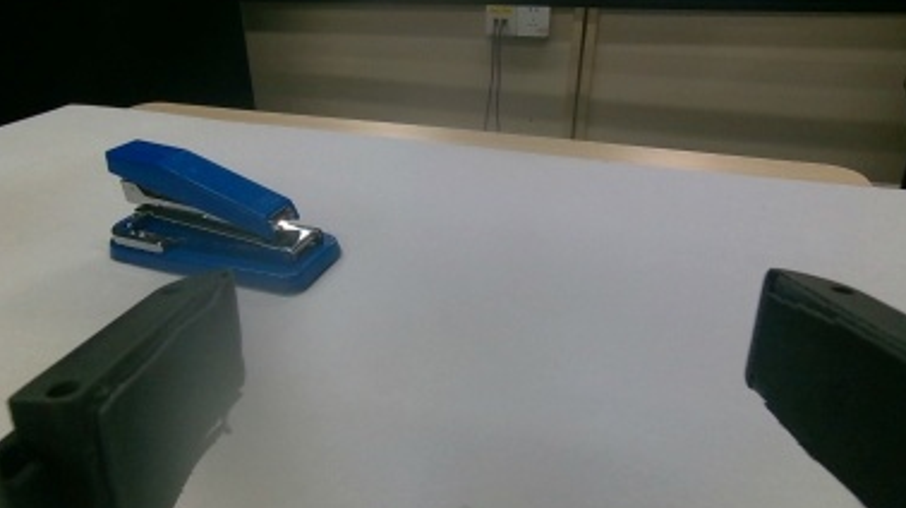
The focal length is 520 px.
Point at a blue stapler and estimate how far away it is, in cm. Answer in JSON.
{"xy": [212, 221], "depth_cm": 28.4}
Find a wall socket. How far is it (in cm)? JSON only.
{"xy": [526, 20], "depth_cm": 137.4}
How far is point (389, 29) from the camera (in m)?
1.482
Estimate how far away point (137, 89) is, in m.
1.021
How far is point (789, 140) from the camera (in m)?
1.340
